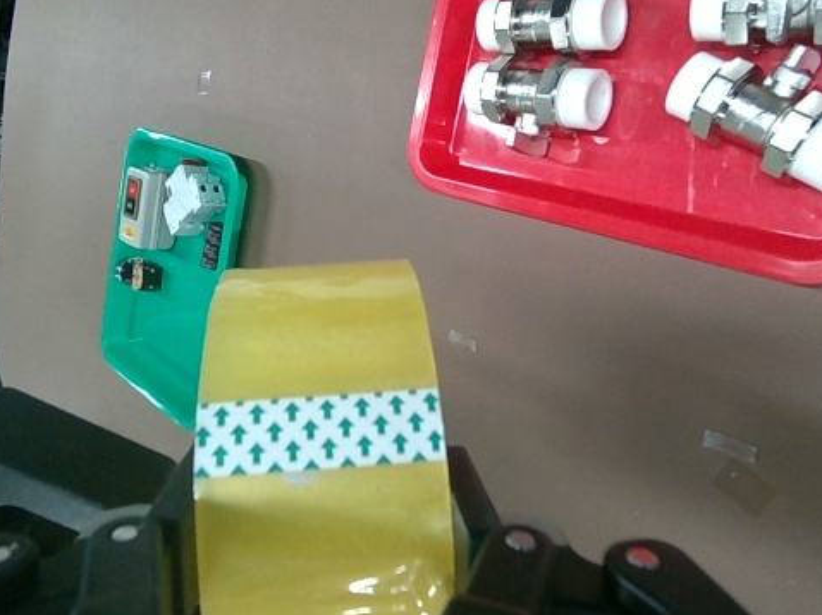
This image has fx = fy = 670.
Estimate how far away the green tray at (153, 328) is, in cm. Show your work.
Real size ~ 32.9 cm
Edge pixels: (144, 393), (192, 143)
Apparent size = sqrt((192 - 144)**2 + (393 - 143)**2) = 255 px
Distance = focal length * real size / apparent size = 670 * 32.9 / 255 = 86.4 cm
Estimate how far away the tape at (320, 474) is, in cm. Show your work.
Real size ~ 4.9 cm
Edge pixels: (195, 458), (444, 451)
Apparent size = sqrt((444 - 195)**2 + (458 - 451)**2) = 249 px
Distance = focal length * real size / apparent size = 670 * 4.9 / 249 = 13.2 cm
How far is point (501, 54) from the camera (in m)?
0.506
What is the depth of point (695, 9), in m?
0.387
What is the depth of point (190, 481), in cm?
13.8
